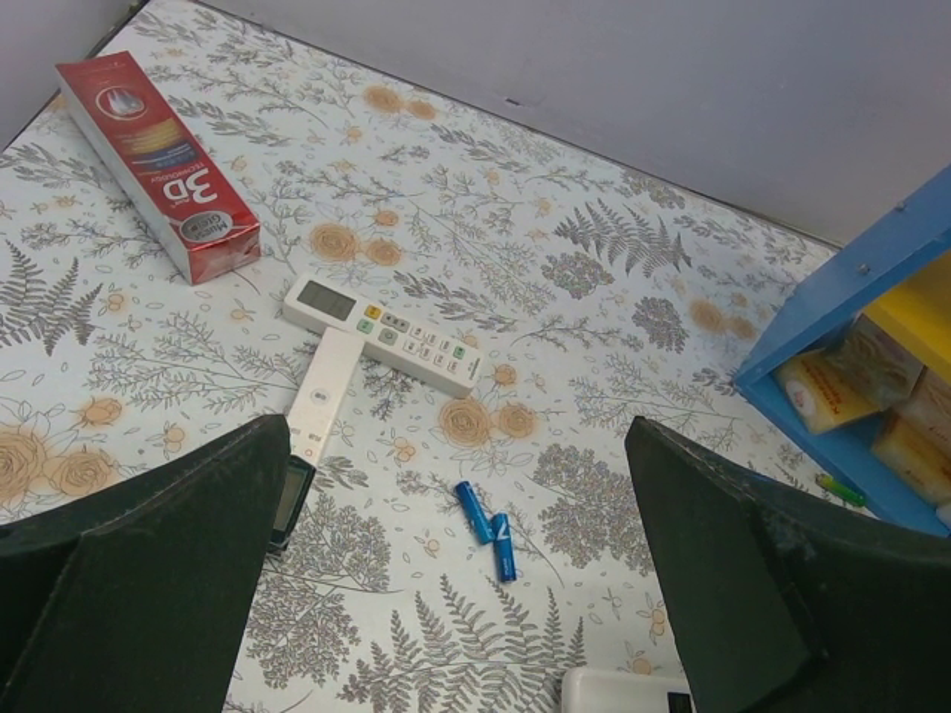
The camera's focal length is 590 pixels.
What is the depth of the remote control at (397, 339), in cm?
42.4
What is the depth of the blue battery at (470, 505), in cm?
38.1
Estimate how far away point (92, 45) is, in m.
0.55
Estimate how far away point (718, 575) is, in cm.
9.8
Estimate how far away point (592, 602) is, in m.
0.38
